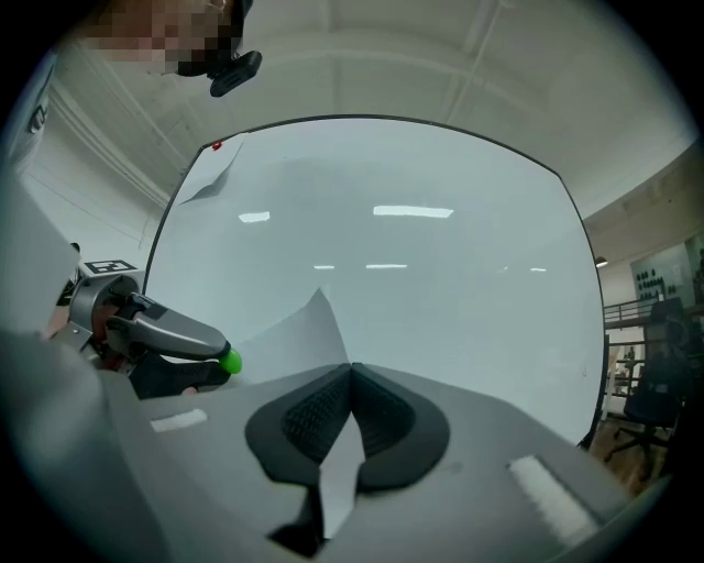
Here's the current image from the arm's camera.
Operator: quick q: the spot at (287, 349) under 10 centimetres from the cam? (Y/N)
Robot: N.
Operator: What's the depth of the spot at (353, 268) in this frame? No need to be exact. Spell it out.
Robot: Twenty centimetres.
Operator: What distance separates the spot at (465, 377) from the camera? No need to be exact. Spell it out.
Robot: Seventeen centimetres.
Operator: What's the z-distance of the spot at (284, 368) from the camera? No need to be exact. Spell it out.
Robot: Seventeen centimetres.
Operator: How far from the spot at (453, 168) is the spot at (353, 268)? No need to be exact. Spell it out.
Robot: Twenty-seven centimetres.
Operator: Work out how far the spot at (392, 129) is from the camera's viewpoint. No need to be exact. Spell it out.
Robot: Twenty-eight centimetres.
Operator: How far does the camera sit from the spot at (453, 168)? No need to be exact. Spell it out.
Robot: Twenty-five centimetres.
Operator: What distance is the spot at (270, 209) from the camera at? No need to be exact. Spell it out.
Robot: Twenty-three centimetres.
